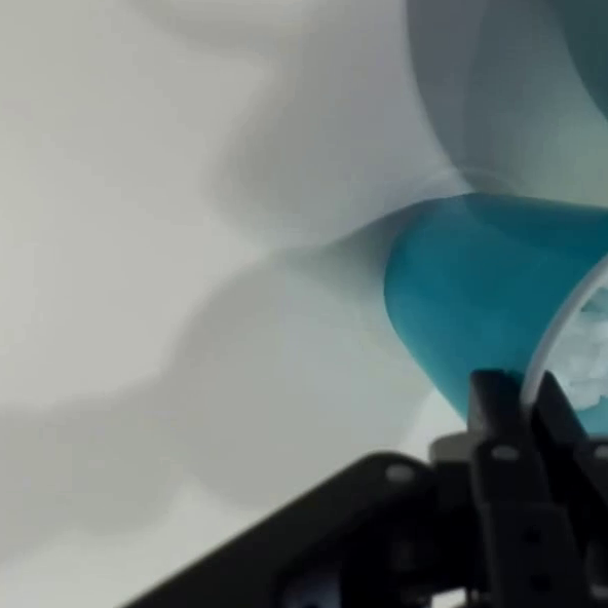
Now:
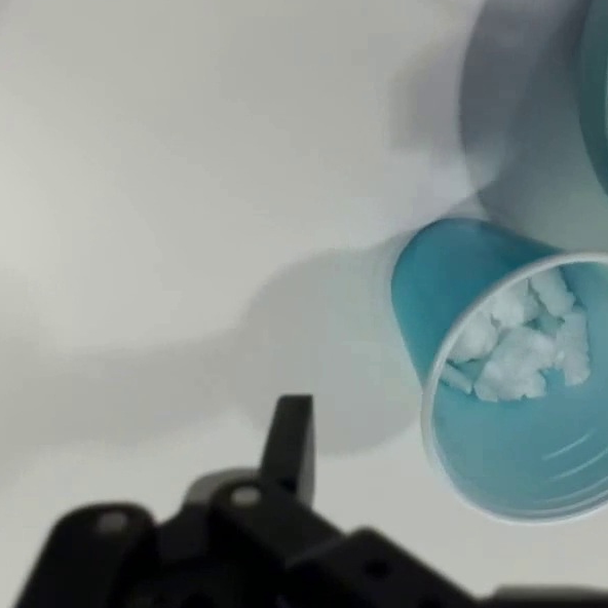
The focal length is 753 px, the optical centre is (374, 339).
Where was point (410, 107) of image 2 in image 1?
[346, 51]
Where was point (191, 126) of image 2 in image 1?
[57, 121]
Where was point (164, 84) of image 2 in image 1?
[7, 67]
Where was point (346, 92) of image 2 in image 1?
[261, 43]
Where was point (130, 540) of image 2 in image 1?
on the gripper
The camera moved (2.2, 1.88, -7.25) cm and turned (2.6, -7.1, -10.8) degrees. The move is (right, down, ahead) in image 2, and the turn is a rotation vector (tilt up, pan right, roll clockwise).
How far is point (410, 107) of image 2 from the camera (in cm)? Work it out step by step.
Same point in image 1: (346, 51)
Lens distortion: small
Without the rotation = (346, 51) rotated by (-2.6, 7.1, 10.8) degrees = (490, 96)
Disparity in x = 490 − 410 = 80 px
Pixels from centre = 490 − 374 = 116 px
Depth = (focal length × move right − pixels from centre × move ahead) / disparity = (753 × 2.2 − 116 × (-7.25)) / 80 = (1656.6 − (-841)) / 80 = 2497.6 / 80 = 31.2 cm
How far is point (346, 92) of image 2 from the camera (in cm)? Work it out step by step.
Same point in image 1: (261, 43)
Lens distortion: small
Without the rotation = (261, 43) rotated by (-2.6, 7.1, 10.8) degrees = (408, 77)
Disparity in x = 408 − 346 = 62 px
Pixels from centre = 408 − 374 = 34 px
Depth = (focal length × move right − pixels from centre × move ahead) / disparity = (753 × 2.2 − 34 × (-7.25)) / 62 = (1656.6 − (-246.5)) / 62 = 1903.1 / 62 = 30.7 cm
